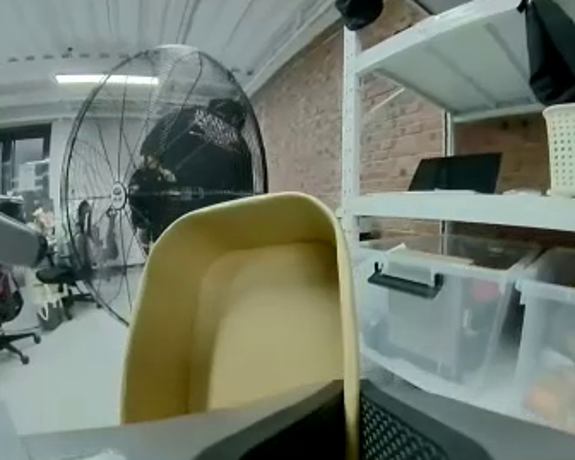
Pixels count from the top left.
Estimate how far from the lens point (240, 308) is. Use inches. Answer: Around 6.2 in.
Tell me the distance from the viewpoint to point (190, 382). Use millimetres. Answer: Around 147 mm.
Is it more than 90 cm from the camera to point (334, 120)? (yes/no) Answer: Yes.
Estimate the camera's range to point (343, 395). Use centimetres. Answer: Around 8.9 cm.
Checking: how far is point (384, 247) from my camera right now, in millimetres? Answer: Around 716 mm.
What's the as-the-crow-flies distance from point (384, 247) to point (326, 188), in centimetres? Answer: Around 128.2 cm.
